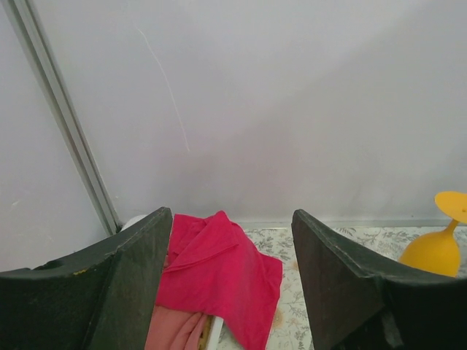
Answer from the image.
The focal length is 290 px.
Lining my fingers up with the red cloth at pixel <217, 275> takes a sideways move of 0.028 metres left.
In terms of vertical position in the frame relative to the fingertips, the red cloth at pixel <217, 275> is further down.
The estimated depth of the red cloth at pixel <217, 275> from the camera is 0.524 metres.
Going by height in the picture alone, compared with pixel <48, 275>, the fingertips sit higher.
